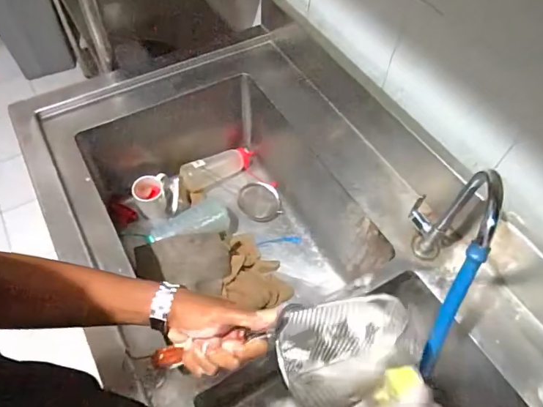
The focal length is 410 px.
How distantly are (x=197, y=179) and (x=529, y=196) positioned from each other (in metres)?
0.767

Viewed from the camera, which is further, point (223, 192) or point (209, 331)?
point (223, 192)

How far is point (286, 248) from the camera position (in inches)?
42.93

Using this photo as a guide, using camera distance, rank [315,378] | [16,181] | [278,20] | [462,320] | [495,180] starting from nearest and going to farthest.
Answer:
[315,378]
[495,180]
[462,320]
[278,20]
[16,181]

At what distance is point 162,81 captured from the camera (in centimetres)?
100.7

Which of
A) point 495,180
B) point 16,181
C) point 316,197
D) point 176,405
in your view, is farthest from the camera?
point 16,181

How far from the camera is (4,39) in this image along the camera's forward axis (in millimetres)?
2089

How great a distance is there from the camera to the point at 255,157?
121.3cm

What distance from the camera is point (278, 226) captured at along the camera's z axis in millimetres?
1117

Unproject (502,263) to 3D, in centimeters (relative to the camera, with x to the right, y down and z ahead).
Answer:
(40.0, 10.5, 73.0)

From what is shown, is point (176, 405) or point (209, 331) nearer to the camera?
point (209, 331)

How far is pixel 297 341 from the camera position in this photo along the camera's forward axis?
1.469 ft

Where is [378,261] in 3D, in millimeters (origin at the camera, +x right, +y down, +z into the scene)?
(218, 119, 851)

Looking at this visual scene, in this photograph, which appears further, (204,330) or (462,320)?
(462,320)

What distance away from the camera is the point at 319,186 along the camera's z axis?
1.166 metres

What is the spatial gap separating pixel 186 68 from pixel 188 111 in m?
0.143

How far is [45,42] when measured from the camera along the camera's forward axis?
6.544 ft

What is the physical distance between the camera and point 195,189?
1.148m

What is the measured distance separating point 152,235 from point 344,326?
67.3cm

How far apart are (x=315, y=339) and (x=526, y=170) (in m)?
0.542

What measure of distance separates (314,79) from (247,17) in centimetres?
36.6

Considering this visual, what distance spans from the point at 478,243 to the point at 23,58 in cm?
229.4

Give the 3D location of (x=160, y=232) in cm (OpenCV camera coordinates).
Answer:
(-27.0, 7.0, 99.9)
